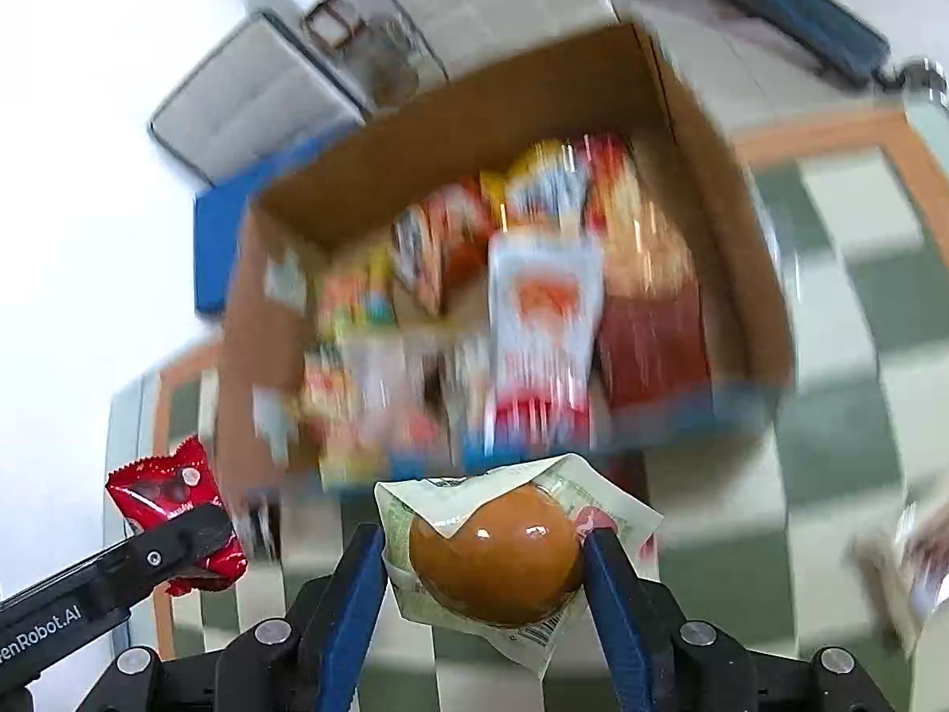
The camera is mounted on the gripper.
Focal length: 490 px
Q: Which has the lower depth value, the brown egg or the cardboard box?
A: the brown egg
Q: is the brown egg over 2 centimetres wide
A: yep
